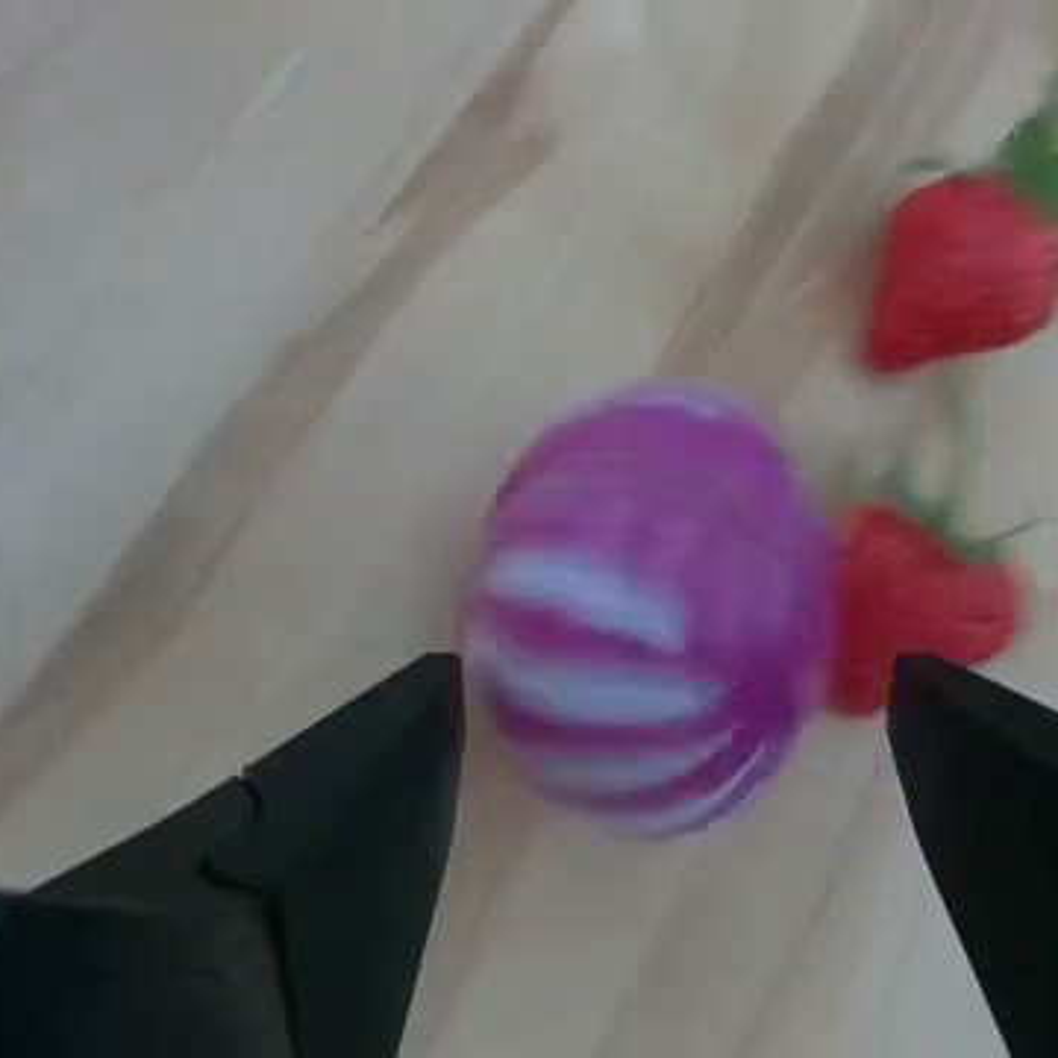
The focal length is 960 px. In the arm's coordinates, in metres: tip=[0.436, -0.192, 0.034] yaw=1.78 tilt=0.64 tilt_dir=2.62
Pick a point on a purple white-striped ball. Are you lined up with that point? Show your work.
Purple white-striped ball: pixel (650, 648)
Going straight down, the gripper lands at: (686, 703)
Error right in the image ≈ -0.008 m
Error up in the image ≈ 0.007 m
Image right, in the arm's axes = (cos(yaw), sin(yaw)) = (cos(1.78), sin(1.78)) = (-0.208, 0.978)
Image up, in the arm's axes = (-sin(yaw), cos(yaw)) = (-0.978, -0.208)
Move = error right × image right + error up × image up = -0.008 × (-0.208, 0.978) + 0.007 × (-0.978, -0.208) = (-0.005, -0.009) m
Goal = tip + move = (0.436, -0.192) + (-0.005, -0.009) = (0.431, -0.201) m
Length of the move = √((-0.005)² + (-0.009)²) = 0.010 m
Lined up (within 0.02 m)? 0.010 < 0.02, so yes
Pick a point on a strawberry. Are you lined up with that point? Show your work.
Strawberry: pixel (918, 589)
Going straight down, the gripper lands at: (686, 703)
Error right in the image ≈ 0.045 m
Error up in the image ≈ 0.015 m
Image right, in the arm's axes = (cos(yaw), sin(yaw)) = (cos(1.78), sin(1.78)) = (-0.208, 0.978)
Image up, in the arm's axes = (-sin(yaw), cos(yaw)) = (-0.978, -0.208)
Move = error right × image right + error up × image up = 0.045 × (-0.208, 0.978) + 0.015 × (-0.978, -0.208) = (-0.024, 0.041) m
Goal = tip + move = (0.436, -0.192) + (-0.024, 0.041) = (0.412, -0.151) m
Length of the move = √((-0.024)² + 0.041²) = 0.048 m
Lined up (within 0.02 m)? 0.048 ≥ 0.02, so no
